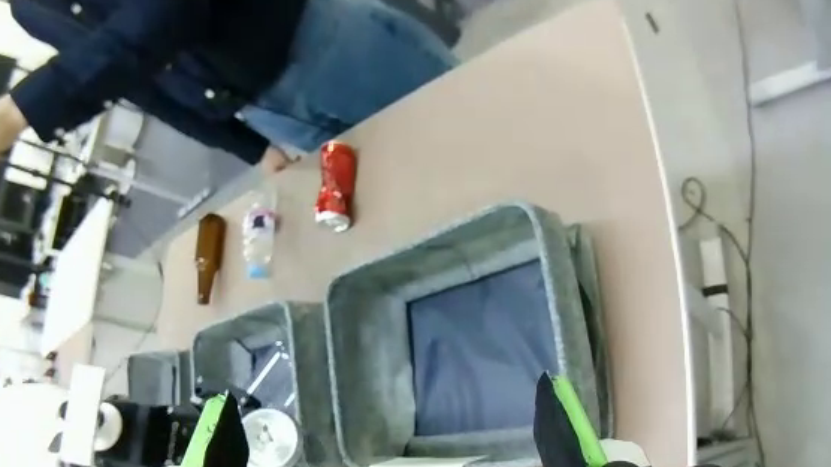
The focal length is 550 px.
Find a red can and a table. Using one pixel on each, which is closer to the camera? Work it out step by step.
Red can: pixel (334, 184), depth ≈ 78.9 cm
Table: pixel (534, 142), depth ≈ 58.4 cm
Depths: 58.4 < 78.9
Closer to the camera: table
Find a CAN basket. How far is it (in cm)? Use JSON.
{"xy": [369, 352], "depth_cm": 64.0}
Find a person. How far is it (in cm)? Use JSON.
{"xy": [160, 8], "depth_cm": 62.3}
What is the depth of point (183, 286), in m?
1.243
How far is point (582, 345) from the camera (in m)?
0.418
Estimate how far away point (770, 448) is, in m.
0.970
